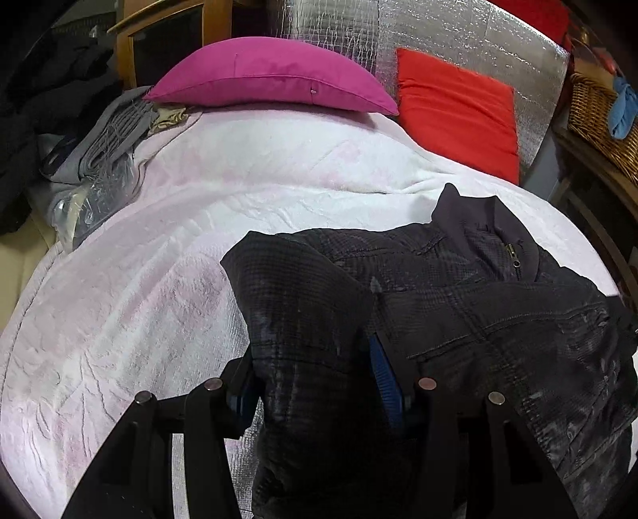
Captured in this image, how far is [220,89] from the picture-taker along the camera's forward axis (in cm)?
27.7

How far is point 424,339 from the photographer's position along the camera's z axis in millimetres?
145

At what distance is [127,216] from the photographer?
28.3cm

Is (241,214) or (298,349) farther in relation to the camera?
(241,214)

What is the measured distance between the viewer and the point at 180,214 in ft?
0.893

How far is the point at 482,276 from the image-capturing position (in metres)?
0.194

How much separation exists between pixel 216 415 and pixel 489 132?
0.773 m

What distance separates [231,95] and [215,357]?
0.373 metres

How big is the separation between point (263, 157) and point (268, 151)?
13mm

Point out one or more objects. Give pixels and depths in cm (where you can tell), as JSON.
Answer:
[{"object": "white blanket", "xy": [179, 248], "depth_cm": 22.4}, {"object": "jacket", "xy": [458, 288], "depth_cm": 17.8}, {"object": "silver foil sheet", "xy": [458, 36]}]

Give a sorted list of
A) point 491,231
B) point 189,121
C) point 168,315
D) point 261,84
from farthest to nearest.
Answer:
point 189,121 > point 261,84 > point 491,231 > point 168,315

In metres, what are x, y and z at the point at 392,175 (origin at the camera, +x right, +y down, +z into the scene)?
(0.114, -0.151, 0.341)

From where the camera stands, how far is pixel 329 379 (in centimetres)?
10.1

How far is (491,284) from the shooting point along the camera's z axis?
7.14 inches

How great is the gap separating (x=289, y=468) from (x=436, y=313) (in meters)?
0.137

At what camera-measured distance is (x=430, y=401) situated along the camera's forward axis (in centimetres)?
6.3

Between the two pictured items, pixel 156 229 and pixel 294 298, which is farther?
pixel 156 229

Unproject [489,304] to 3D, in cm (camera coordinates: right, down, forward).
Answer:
(13.9, 2.5, 16.3)
